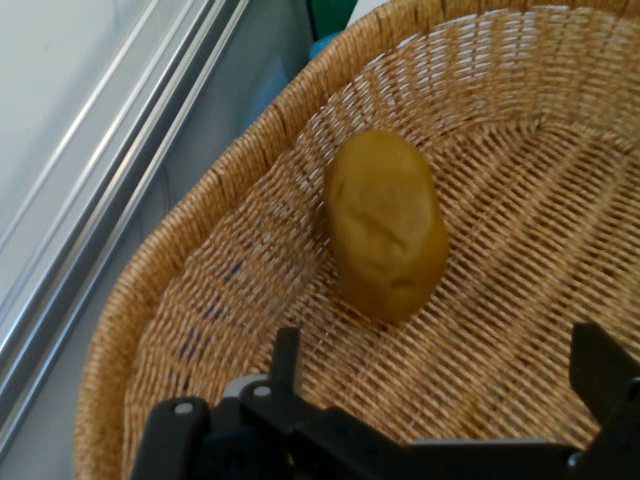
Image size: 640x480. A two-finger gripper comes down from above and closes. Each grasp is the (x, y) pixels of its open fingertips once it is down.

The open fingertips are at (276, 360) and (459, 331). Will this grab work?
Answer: No

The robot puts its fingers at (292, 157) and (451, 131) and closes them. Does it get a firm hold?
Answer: No

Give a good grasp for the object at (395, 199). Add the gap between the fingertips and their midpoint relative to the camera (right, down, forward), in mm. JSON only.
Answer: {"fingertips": [[309, 248], [462, 215]], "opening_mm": 75, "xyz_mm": [31, -4, 289]}

